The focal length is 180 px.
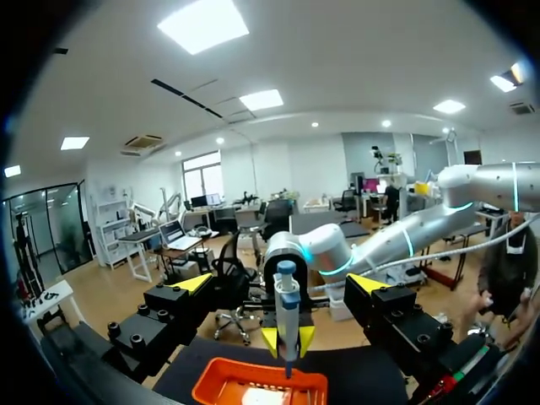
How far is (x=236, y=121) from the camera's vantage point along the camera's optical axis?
328.5 cm

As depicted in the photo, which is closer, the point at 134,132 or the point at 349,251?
the point at 349,251

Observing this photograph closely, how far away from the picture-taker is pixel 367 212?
4.287 meters

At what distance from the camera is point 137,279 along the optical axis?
7.335 ft

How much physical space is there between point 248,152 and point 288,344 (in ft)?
17.199

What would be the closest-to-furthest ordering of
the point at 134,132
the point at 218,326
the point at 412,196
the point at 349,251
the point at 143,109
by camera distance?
the point at 349,251, the point at 218,326, the point at 143,109, the point at 134,132, the point at 412,196

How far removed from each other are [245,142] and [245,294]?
4.413 metres

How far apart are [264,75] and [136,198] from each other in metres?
4.365

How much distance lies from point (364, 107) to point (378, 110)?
0.350m

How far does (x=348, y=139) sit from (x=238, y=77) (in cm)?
383.8

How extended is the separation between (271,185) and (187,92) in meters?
3.512

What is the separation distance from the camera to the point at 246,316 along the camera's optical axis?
1494mm

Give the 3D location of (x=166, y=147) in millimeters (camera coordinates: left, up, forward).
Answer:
(2704, 1541, 3500)

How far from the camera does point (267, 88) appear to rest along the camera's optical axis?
2128mm

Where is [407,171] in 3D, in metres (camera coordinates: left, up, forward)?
(-3.940, 1.217, 4.400)

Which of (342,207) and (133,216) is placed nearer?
(133,216)

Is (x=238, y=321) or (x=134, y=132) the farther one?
(x=134, y=132)

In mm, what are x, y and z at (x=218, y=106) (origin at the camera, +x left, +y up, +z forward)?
(979, 1705, 2447)

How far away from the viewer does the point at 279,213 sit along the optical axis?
3045 millimetres

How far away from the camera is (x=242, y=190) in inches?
203.62

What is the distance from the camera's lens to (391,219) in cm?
401.7

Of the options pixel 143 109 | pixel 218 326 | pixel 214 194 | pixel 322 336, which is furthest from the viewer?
pixel 214 194

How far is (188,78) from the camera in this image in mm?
1439
